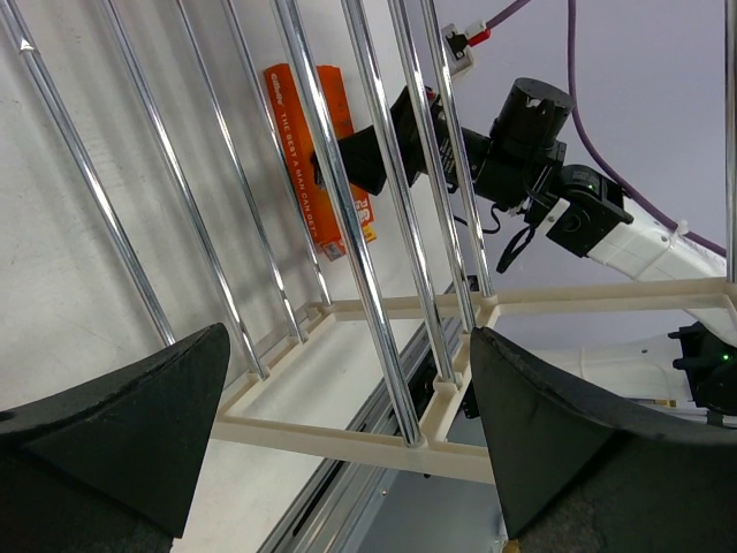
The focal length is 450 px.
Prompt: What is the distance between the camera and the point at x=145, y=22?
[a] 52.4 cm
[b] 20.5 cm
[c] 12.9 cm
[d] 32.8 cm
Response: [d]

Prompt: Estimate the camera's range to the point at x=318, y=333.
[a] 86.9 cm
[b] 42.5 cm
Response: [b]

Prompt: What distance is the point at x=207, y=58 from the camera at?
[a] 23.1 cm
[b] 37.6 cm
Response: [b]

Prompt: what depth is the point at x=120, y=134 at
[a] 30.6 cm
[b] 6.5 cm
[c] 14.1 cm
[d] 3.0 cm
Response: [a]

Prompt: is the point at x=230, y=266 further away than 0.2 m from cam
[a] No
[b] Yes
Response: [b]

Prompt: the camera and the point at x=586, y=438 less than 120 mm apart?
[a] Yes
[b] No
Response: [a]

